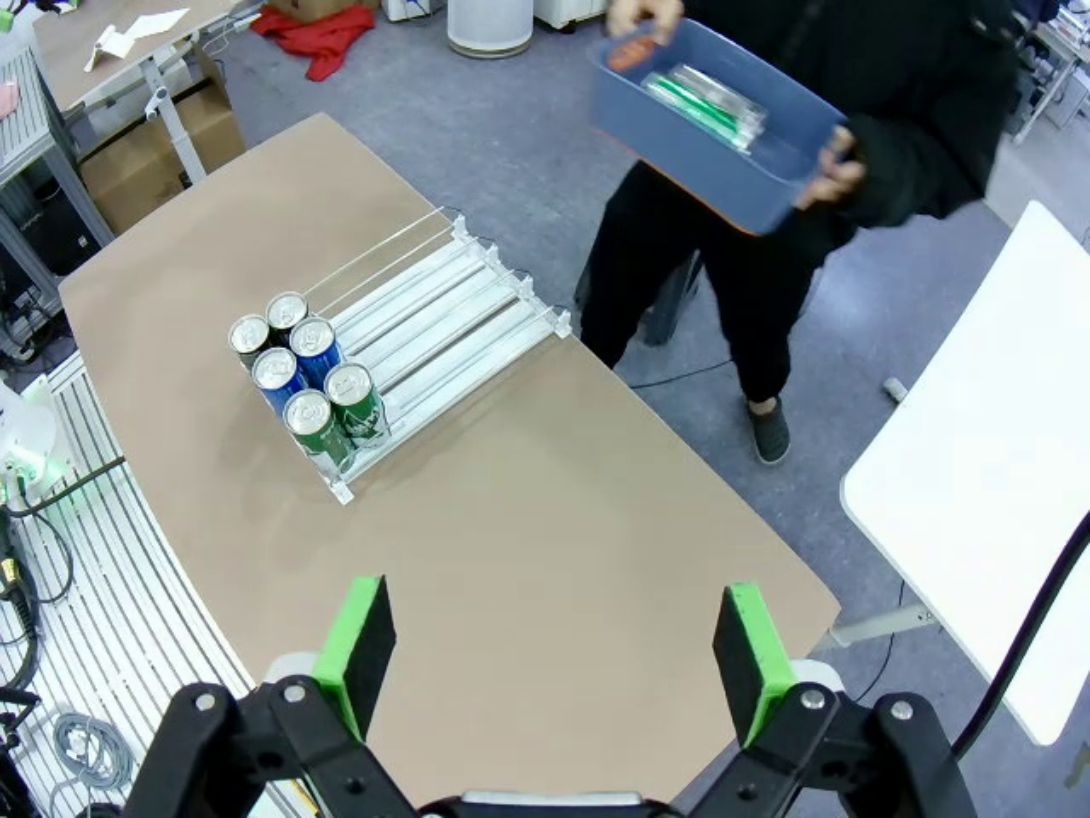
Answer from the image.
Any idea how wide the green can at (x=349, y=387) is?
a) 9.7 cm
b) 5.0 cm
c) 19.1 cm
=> b)
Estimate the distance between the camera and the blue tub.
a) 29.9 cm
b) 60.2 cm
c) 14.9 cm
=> b)
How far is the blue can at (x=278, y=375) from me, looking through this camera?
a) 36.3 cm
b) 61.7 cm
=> b)
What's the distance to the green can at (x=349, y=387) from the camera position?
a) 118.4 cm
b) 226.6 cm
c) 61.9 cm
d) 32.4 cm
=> c)
